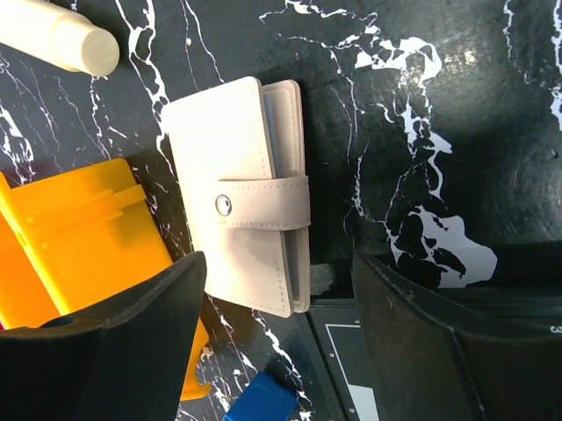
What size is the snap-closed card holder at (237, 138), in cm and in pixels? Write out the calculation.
Physical size: about 10.5 cm
Edge pixels: (229, 82), (248, 306)
Apparent size = sqrt((248 - 229)^2 + (306 - 82)^2) = 225 px
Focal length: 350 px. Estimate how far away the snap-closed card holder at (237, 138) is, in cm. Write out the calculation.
Depth = focal length * physical size / apparent size = 350 * 10.5 / 225 = 16.3 cm
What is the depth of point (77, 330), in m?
0.06
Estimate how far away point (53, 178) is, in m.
0.19
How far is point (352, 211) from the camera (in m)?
0.16
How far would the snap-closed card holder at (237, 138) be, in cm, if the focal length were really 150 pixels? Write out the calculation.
Depth = focal length * physical size / apparent size = 150 * 10.5 / 225 = 7.0 cm
